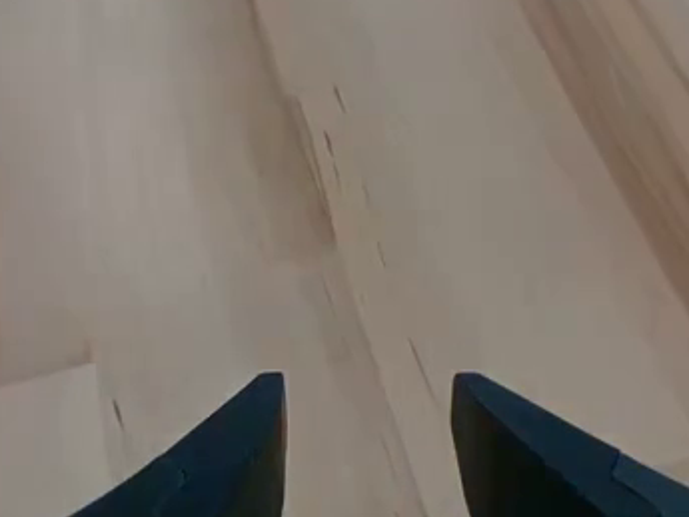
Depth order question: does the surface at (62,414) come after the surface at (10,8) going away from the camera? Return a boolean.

false

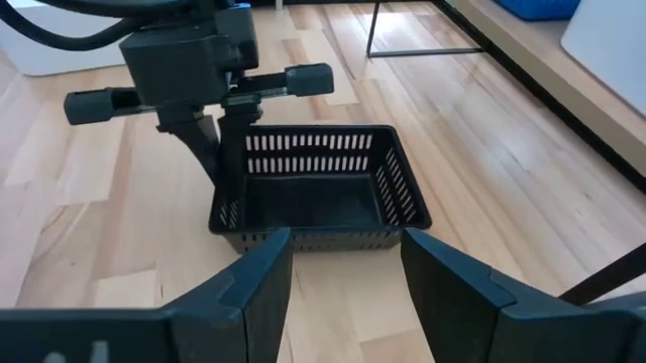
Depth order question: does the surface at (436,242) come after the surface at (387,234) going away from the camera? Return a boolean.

false

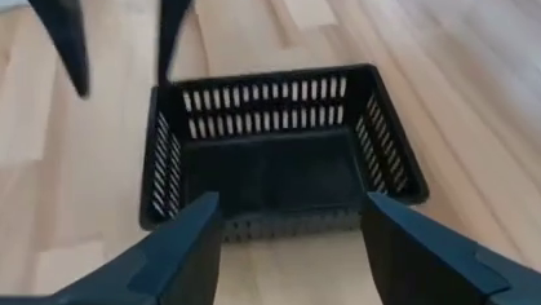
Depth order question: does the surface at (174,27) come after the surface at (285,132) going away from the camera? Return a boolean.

false

